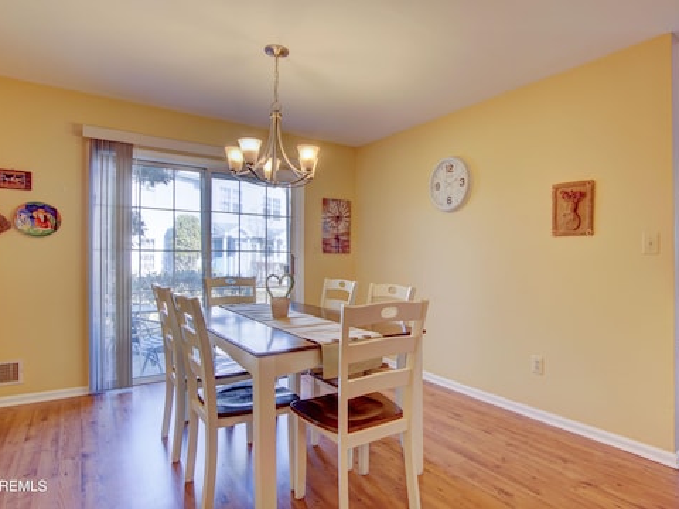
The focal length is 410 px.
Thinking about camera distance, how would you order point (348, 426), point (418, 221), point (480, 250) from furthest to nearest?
point (418, 221), point (480, 250), point (348, 426)

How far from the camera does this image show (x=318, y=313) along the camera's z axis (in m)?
2.65

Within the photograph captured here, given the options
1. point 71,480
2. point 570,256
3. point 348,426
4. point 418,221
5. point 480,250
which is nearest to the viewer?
point 348,426

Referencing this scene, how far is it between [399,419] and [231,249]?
276cm

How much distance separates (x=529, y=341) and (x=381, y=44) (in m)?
2.24

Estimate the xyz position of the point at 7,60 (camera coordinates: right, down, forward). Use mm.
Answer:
(-2163, -1282, 2967)

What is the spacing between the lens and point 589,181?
251 centimetres

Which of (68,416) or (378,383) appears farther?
(68,416)

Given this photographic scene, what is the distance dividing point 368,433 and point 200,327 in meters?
0.85

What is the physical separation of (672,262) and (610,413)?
0.99 meters

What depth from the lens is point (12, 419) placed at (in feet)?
9.99

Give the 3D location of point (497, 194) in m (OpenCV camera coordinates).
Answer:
(1.24, -0.47, 3.13)

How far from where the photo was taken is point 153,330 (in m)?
3.84

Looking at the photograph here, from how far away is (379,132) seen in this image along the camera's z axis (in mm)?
4189

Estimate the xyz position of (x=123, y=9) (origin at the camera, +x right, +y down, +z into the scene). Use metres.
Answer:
(-1.09, -1.26, 2.25)

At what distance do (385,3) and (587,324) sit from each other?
7.35 feet

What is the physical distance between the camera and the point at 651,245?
2197mm

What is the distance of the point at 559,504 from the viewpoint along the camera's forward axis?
71.7 inches

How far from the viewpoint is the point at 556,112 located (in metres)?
2.71

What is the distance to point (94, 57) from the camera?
9.27 ft

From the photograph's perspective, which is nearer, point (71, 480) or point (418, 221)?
point (71, 480)

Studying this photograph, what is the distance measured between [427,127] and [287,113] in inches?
50.6

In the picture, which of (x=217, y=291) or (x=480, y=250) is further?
(x=217, y=291)
